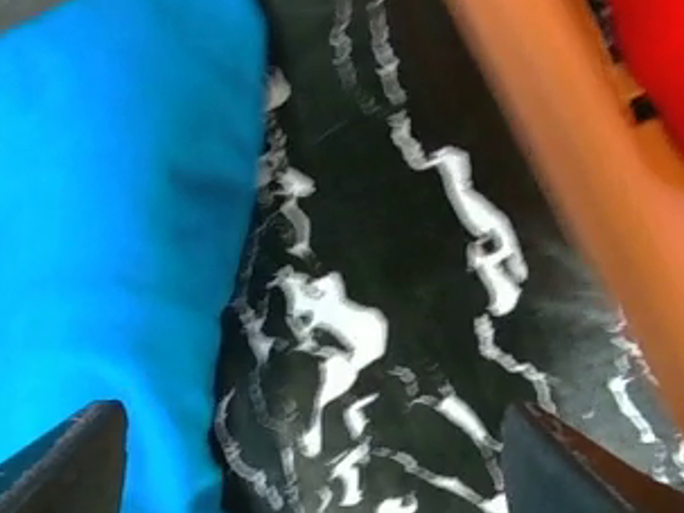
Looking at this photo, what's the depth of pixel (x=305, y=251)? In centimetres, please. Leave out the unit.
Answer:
27.4
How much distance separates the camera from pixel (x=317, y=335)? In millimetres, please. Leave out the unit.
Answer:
275
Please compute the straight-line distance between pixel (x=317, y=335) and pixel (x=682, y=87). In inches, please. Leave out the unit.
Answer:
5.0
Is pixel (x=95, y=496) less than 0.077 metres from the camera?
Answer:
nope
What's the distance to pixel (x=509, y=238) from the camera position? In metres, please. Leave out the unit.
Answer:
0.266
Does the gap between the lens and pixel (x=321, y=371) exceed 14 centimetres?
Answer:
yep
